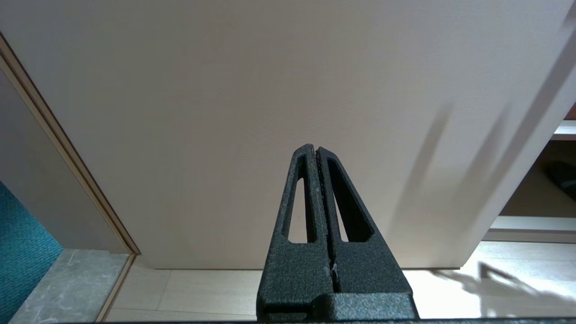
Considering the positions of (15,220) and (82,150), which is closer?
(82,150)

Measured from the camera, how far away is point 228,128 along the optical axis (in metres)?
0.558

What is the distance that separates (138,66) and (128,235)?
0.490 meters

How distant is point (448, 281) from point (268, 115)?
0.718 metres

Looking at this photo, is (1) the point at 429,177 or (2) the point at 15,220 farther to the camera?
(2) the point at 15,220

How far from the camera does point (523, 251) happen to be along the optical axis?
905 mm

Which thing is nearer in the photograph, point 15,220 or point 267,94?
point 267,94

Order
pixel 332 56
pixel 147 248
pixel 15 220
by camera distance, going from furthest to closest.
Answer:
pixel 15 220 → pixel 147 248 → pixel 332 56

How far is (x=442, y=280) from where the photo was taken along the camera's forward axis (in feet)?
2.763

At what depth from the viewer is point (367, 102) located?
1.701 ft

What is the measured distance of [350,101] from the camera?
1.698ft

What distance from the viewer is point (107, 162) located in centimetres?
61.9

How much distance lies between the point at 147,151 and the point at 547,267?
1130mm

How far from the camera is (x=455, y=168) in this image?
61.4cm

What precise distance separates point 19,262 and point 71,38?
0.891 m

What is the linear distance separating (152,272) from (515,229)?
1111 millimetres

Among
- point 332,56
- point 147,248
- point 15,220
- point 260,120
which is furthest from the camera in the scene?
point 15,220

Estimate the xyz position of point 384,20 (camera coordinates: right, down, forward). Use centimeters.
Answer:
(14.3, -21.6, 43.1)

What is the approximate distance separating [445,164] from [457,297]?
1.438 ft

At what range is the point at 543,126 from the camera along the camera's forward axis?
545 mm

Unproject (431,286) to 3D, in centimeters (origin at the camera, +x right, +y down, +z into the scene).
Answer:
(40.5, 33.8, 82.8)

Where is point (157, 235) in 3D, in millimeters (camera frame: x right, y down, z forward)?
(-344, 179, 775)

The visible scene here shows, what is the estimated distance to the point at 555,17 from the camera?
0.426m
